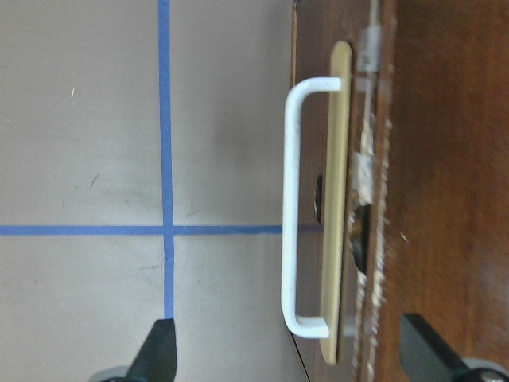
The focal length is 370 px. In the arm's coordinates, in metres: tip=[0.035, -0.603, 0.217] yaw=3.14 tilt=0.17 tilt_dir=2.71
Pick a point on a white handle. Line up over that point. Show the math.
White handle: at (303, 326)
Spot straight below the gripper: (236, 208)
Error right in the picture ≈ 0.027 m
Error up in the picture ≈ -0.043 m
Picture right, in the arm's axes = (cos(yaw), sin(yaw)) = (cos(3.14), sin(3.14)) = (-1.000, 0.002)
Picture up, in the arm's axes = (-sin(yaw), cos(yaw)) = (-0.002, -1.000)
Move = error right · picture right + error up · picture up = 0.027 · (-1.000, 0.002) + (-0.043) · (-0.002, -1.000) = (-0.027, 0.043) m
Target = tip + move = (0.035, -0.603) + (-0.027, 0.043) = (0.008, -0.560) m
Length of the move = √((-0.027)² + 0.043²) = 0.051 m
Lined up to begin with (within 0.02 m)? 0.051 ≥ 0.02, so no
